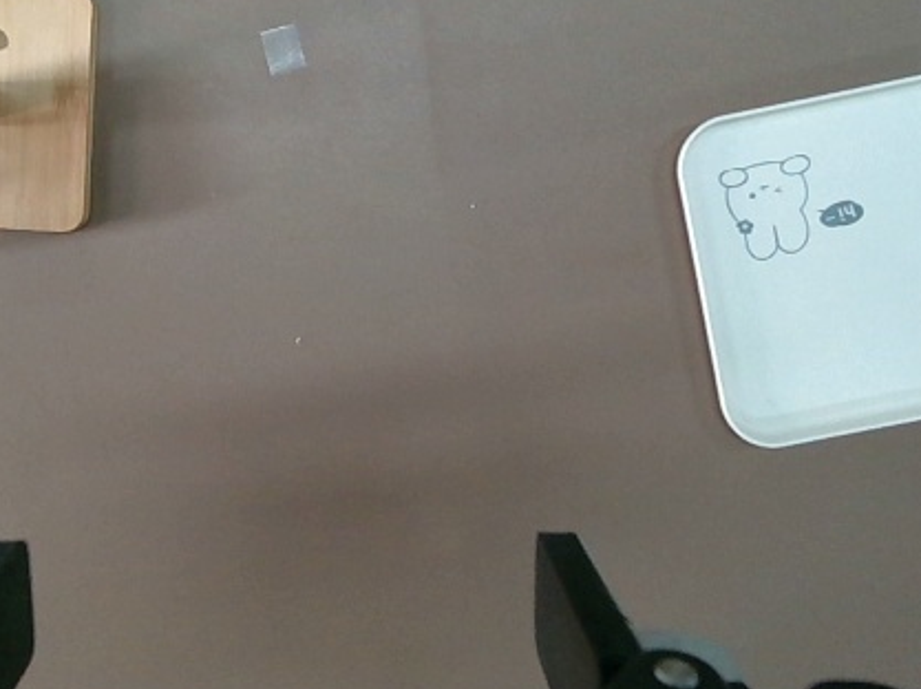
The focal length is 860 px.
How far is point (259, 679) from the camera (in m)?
0.576
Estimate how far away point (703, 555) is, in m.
0.563
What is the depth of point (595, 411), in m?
0.562
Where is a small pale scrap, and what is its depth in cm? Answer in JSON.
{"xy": [279, 40], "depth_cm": 56.3}
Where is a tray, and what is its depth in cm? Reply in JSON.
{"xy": [862, 221], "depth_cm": 55.0}
